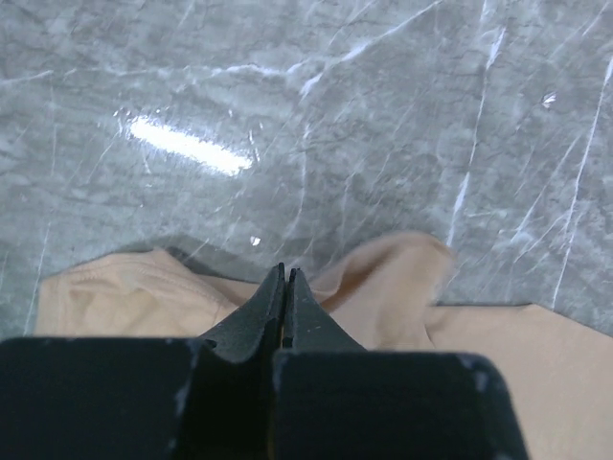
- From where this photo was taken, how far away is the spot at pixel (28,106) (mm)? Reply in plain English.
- It's about 248mm away.
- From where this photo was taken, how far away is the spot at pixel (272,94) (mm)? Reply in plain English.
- It's about 266mm away.
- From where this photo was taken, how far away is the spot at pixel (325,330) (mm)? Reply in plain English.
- It's about 87mm away.
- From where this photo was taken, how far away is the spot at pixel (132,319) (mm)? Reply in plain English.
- It's about 275mm away.
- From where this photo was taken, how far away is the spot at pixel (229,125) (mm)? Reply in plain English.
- It's about 265mm away.
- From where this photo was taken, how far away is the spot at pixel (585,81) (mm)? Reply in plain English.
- It's about 294mm away.
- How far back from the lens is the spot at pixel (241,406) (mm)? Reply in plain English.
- The spot at pixel (241,406) sits about 53mm away.
